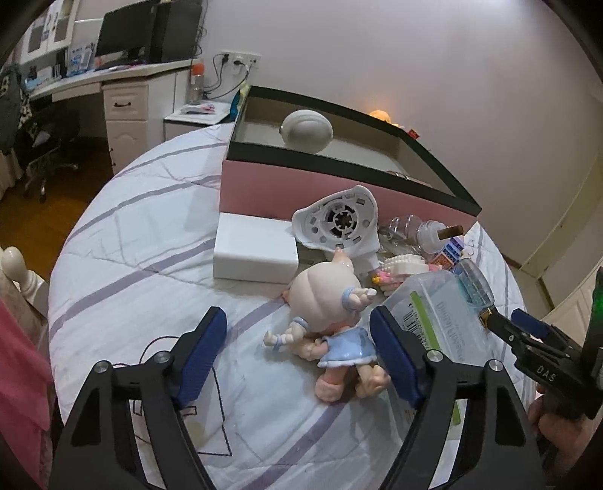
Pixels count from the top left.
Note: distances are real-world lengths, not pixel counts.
[request] Determine the distance from point column 173, row 365 to point column 357, row 180. A rough figure will do.
[reply] Roughly 16 cm.
[request] Determine the distance from point column 158, row 111 to point column 161, row 160. A rough figure will do.
[reply] Roughly 102 cm.
[request] Determine the distance from point column 312, row 185 to point column 297, row 88. A rough figure will do.
[reply] Roughly 131 cm.
[request] what depth is point column 357, row 180 at
A rough figure will do.
[reply] Maybe 17 cm.
[request] Judging by depth only, is point column 161, row 160 nearer to the viewer than point column 297, row 88? (yes/no)
[reply] Yes
[request] What's the depth to point column 312, row 185? A rough figure will do.
[reply] The camera is 17 cm from point column 312, row 185.
[request] Along the viewing direction, how far away is point column 173, row 365? A rough figure will do.
[reply] Somewhere near 7 cm.
